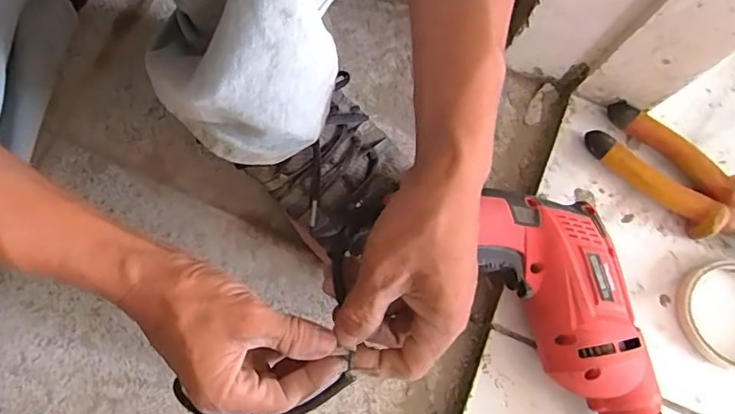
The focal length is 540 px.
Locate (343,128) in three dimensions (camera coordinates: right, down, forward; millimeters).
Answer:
(-19, -59, 404)

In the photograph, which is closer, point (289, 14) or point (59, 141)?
point (289, 14)

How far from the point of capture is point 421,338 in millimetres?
320

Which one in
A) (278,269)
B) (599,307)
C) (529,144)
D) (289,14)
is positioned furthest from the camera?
(529,144)

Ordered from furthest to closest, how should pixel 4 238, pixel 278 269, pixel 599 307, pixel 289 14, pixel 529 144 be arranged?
1. pixel 529 144
2. pixel 278 269
3. pixel 599 307
4. pixel 4 238
5. pixel 289 14

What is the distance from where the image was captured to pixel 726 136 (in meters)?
0.498

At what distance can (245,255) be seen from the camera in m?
0.441

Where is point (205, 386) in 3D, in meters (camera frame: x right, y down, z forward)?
(-0.092, 0.102, 0.296)

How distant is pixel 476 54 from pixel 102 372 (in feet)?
1.170

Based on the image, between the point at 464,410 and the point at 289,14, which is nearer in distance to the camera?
the point at 289,14

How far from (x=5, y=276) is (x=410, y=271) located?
0.338 metres

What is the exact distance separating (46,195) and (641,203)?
0.444 metres

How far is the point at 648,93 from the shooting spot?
1.489ft

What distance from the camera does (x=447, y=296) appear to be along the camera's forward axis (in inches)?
12.03

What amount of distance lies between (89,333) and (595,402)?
0.380 meters

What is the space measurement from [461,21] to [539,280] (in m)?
0.196

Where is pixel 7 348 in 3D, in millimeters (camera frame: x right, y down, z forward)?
(-284, 111, 399)

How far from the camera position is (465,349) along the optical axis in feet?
1.442

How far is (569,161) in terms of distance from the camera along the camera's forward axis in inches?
18.71

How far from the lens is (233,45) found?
181mm

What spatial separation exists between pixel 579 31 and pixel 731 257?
22.2cm

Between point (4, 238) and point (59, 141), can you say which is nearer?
point (4, 238)

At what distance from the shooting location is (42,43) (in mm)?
422
